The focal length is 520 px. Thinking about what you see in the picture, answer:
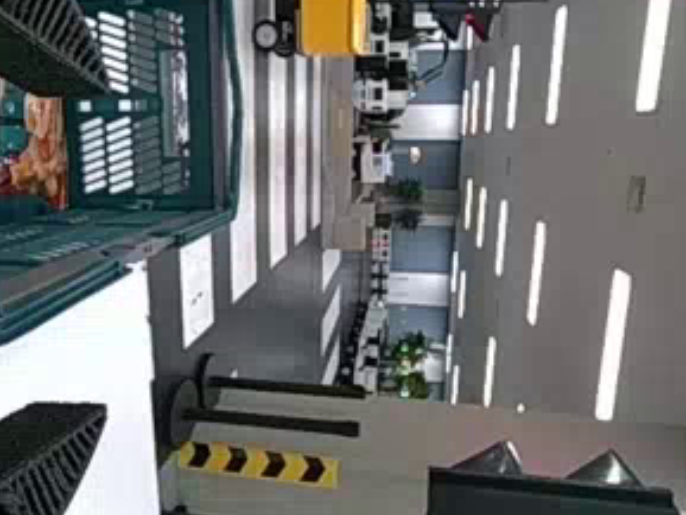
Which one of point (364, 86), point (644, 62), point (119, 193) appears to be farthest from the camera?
point (364, 86)

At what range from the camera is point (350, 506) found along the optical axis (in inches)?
95.98

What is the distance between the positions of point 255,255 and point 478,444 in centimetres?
193.8

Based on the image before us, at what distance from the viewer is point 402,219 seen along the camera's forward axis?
13.75 metres

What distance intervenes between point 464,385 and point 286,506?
920.5 cm

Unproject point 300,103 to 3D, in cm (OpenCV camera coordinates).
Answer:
(-41.7, -147.9, 488.2)

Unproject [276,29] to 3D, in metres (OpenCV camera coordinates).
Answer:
(-0.440, -1.498, 3.320)

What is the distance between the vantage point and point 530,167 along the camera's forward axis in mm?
6922

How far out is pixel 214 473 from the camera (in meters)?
2.45

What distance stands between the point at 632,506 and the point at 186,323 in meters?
1.93

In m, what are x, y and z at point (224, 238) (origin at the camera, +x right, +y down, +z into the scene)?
(-0.708, -0.114, 3.012)

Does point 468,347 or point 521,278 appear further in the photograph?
point 468,347

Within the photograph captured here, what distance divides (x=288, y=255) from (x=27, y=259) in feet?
14.86

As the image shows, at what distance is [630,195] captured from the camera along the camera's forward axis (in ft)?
12.74

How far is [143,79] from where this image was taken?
0.42 m

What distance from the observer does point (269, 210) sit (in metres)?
3.99

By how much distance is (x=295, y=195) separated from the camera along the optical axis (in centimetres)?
493.8

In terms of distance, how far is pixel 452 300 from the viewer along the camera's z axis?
1393.9 cm

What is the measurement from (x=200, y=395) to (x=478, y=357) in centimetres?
785.5

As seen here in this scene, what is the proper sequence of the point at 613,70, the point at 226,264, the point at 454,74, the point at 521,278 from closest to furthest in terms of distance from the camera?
1. the point at 226,264
2. the point at 613,70
3. the point at 521,278
4. the point at 454,74

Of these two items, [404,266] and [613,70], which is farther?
[404,266]

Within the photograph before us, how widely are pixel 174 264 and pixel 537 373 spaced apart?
16.292 ft

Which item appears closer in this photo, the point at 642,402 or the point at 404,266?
the point at 642,402
